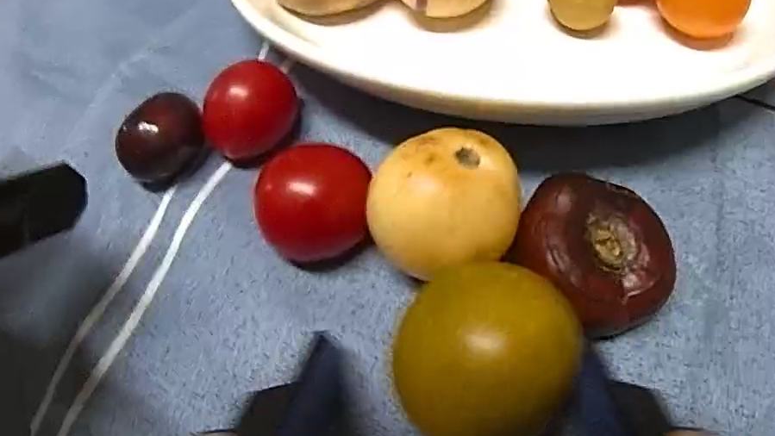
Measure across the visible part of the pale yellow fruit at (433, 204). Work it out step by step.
Physical size ≈ 3.6 cm
Edges: (367, 224), (519, 179)
Size in pixels = √((519 − 367)² + (224 − 179)²) = 159 px
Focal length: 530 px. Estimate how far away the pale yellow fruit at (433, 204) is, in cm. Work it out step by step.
Depth = focal length × physical size ÷ size in pixels = 530 × 3.6 ÷ 159 = 12.0 cm
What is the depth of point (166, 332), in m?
0.13
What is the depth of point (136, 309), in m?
0.13
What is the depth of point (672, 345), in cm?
12.4
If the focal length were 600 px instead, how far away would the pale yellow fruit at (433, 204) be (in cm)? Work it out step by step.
Depth = focal length × physical size ÷ size in pixels = 600 × 3.6 ÷ 159 = 13.6 cm
